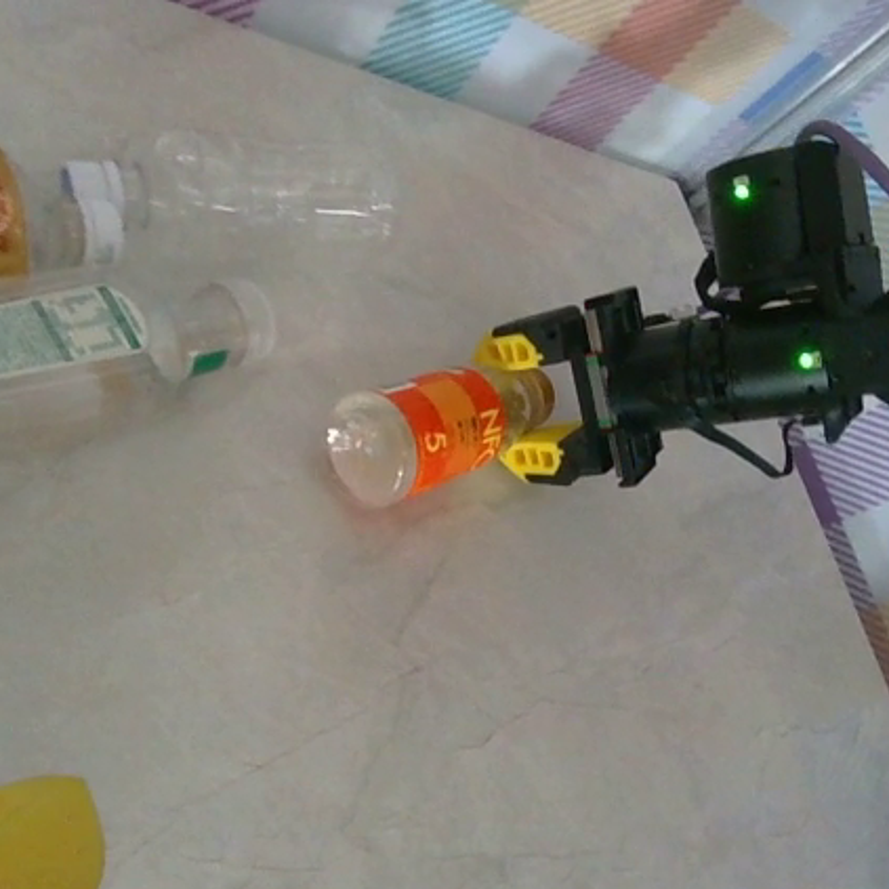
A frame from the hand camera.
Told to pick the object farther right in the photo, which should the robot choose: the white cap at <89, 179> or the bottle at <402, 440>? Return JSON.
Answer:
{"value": "the bottle"}
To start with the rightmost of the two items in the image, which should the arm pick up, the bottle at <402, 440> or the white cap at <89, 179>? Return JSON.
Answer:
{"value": "the bottle"}
